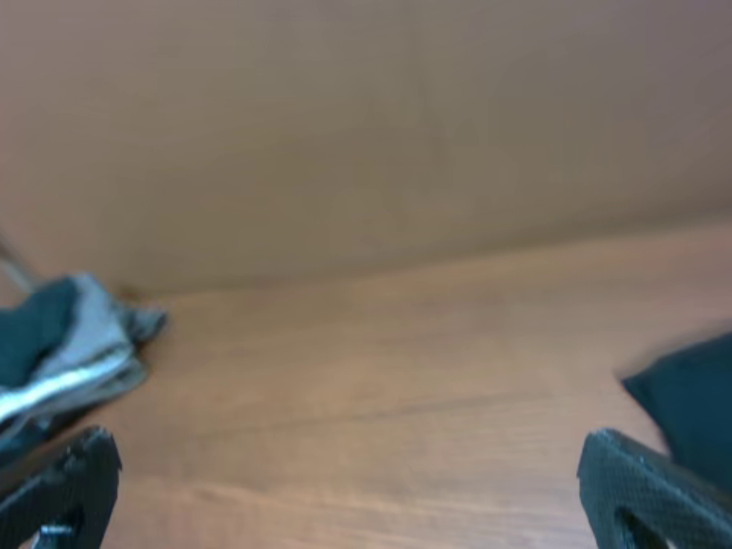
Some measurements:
Tell me the distance between the camera and point x=49, y=138. (in centimetres) Just the number.
72.8
What's the distance from my viewpoint to point x=235, y=443, in centimetres? Just the number.
52.2
How far does the camera sit from point x=597, y=348, in centimetres? Just the number.
48.2
What's the 3D distance point x=49, y=138 to point x=609, y=157, in centimetres? Just the number.
78.0
How far back from the lens is point x=609, y=157, in centimetres? Just the number.
57.7
